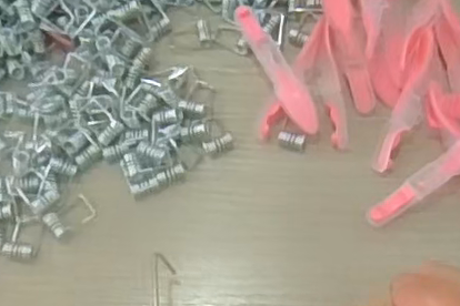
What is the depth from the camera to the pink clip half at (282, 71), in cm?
34.0
